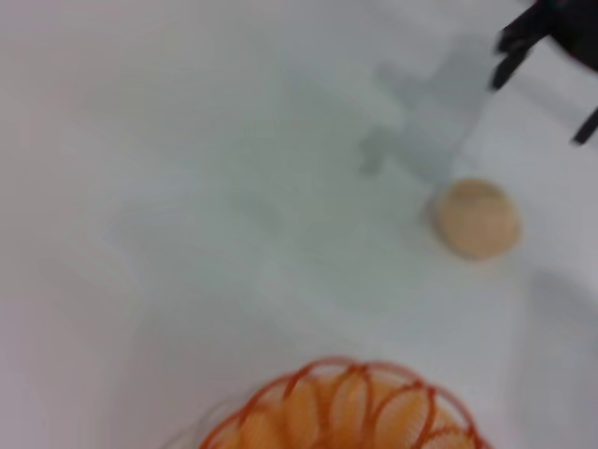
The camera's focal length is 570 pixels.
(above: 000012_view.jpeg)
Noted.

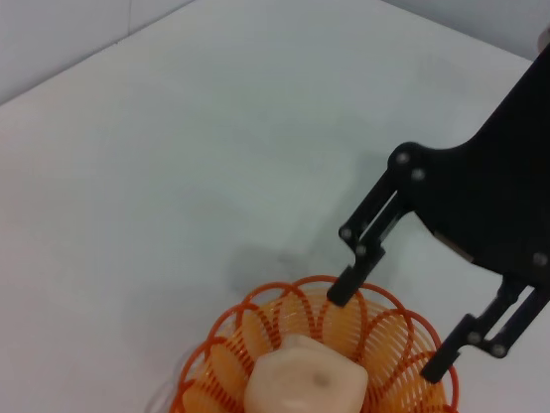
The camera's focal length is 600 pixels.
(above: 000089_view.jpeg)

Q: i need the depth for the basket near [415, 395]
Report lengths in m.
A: 0.329 metres
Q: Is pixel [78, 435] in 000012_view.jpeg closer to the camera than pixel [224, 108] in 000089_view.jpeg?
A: yes
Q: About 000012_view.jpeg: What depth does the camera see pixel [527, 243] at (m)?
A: 0.490 metres
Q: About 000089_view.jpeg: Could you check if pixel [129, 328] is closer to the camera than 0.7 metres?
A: yes
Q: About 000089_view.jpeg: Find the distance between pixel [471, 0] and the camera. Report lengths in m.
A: 0.828 metres
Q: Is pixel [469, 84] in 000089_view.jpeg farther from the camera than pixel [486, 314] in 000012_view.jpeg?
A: yes
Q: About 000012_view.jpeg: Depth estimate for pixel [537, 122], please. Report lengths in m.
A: 0.630 metres
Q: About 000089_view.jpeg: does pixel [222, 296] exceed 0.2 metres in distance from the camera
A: yes
